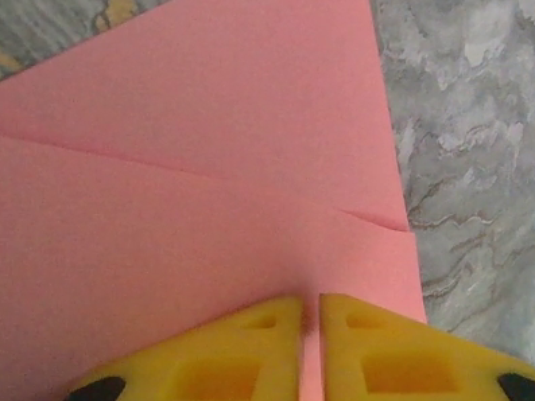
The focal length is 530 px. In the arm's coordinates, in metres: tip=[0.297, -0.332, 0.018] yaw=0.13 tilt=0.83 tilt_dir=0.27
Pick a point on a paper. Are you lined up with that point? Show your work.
Paper: at (198, 205)
Spot straight below the gripper: (292, 313)
Error right in the image ≈ -0.019 m
Error up in the image ≈ 0.030 m
Image right, in the arm's axes = (cos(yaw), sin(yaw)) = (cos(0.13), sin(0.13)) = (0.992, 0.130)
Image up, in the arm's axes = (-sin(yaw), cos(yaw)) = (-0.130, 0.992)
Move = error right × image right + error up × image up = -0.019 × (0.992, 0.130) + 0.030 × (-0.130, 0.992) = (-0.023, 0.027) m
Goal = tip + move = (0.297, -0.332) + (-0.023, 0.027) = (0.274, -0.305) m
Distance to move = √((-0.023)² + 0.027²) = 0.035 m
Lined up (within 0.02 m)? 0.035 ≥ 0.02, so no
